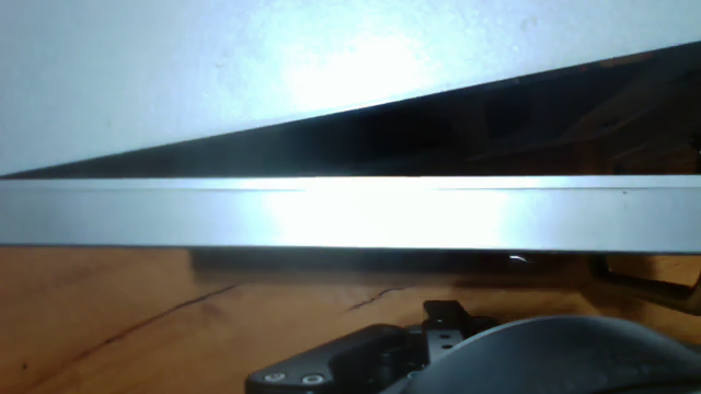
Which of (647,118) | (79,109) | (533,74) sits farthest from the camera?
(647,118)

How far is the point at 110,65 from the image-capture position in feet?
0.679

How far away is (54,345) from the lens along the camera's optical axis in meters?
0.492

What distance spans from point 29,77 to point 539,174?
1.251 feet

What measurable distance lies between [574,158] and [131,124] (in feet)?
1.214

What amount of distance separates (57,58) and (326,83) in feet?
0.383

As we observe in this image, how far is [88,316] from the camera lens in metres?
0.490

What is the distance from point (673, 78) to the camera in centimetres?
25.1

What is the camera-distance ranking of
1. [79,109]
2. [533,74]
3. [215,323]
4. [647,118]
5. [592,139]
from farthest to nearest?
[215,323], [592,139], [647,118], [79,109], [533,74]

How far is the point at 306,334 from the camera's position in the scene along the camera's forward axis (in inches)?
18.18

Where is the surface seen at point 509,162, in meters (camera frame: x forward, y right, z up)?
(0.447, 0.137, 0.033)

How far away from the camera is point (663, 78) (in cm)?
24.9

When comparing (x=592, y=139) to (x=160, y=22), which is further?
(x=592, y=139)

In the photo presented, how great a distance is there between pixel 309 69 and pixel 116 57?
0.269 ft

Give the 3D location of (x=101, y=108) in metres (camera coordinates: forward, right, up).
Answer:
(0.206, -0.106, 0.037)

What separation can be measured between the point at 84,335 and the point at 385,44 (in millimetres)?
451

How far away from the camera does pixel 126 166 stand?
0.716 ft

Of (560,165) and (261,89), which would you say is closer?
(261,89)

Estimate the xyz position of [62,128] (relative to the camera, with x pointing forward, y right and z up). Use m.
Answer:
(0.208, -0.123, 0.029)

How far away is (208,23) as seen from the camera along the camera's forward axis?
0.203 metres

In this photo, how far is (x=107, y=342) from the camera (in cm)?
48.6

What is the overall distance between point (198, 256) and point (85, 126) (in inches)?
11.42

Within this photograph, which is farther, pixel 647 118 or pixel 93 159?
pixel 647 118
